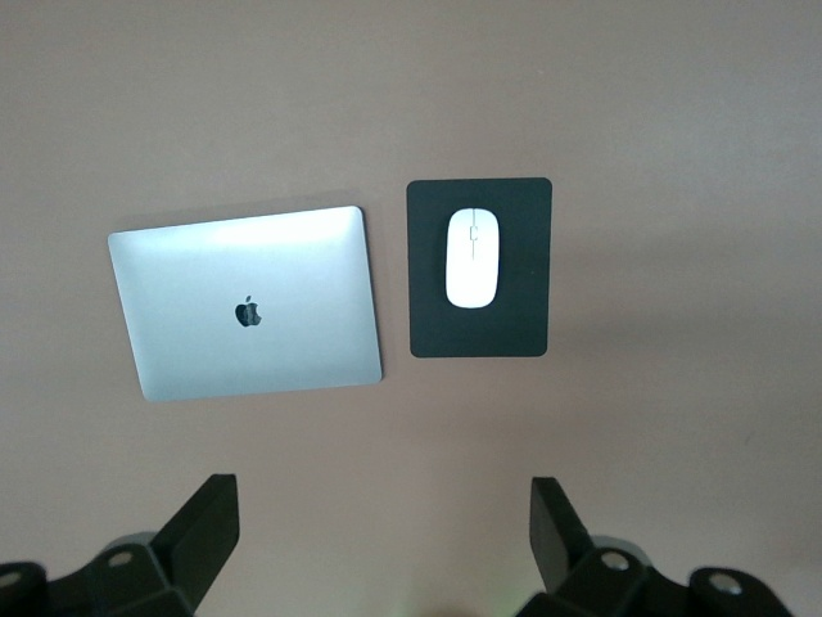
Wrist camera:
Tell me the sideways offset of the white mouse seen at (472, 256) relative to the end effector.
right 7.3 cm

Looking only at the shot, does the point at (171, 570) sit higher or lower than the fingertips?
lower

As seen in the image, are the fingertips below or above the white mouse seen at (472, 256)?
below

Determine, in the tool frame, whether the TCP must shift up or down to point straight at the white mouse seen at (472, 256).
up

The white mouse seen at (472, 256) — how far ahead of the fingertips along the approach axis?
approximately 40.0 cm

